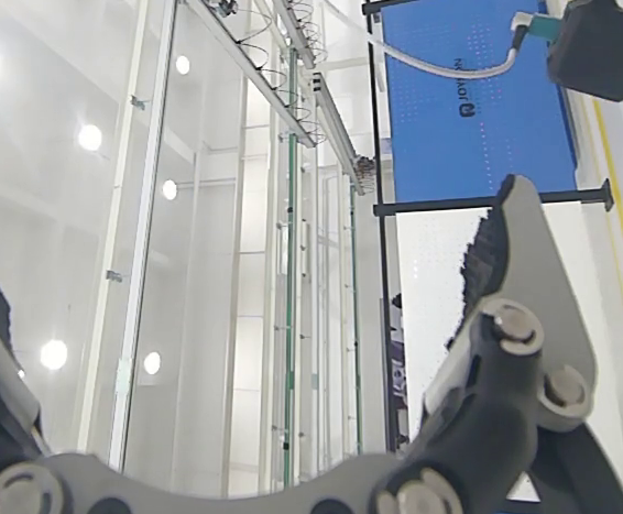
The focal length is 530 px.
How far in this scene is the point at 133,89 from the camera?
401.8 cm

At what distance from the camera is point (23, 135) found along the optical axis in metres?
3.348

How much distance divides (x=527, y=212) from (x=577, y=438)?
0.044 m

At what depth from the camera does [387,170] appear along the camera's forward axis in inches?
123.84

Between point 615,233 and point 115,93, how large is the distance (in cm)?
359.5

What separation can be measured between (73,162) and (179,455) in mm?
2743

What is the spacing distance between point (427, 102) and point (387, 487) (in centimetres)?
310.7

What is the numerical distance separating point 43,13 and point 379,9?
8.086 feet

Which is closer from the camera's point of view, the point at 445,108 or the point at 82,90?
the point at 445,108

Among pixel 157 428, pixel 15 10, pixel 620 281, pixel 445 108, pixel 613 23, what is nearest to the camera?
pixel 613 23

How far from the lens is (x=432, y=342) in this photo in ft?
9.253

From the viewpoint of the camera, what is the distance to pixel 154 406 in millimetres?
4542

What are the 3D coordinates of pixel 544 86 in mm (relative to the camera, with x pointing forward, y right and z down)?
(2882, 1248, -908)

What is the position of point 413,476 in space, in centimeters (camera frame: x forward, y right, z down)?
(7.0, 1.2, 2.6)

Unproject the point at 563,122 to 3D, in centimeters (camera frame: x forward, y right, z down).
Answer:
(284.4, 130.6, -69.7)

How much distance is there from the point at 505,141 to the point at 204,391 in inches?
140.47

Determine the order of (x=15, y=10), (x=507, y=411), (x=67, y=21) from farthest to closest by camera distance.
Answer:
(x=67, y=21) → (x=15, y=10) → (x=507, y=411)

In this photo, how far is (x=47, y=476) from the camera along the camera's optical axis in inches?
2.50

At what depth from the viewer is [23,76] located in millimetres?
3331

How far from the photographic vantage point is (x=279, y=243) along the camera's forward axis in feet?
19.102

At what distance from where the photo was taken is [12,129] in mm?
3267

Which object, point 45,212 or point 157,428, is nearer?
point 45,212
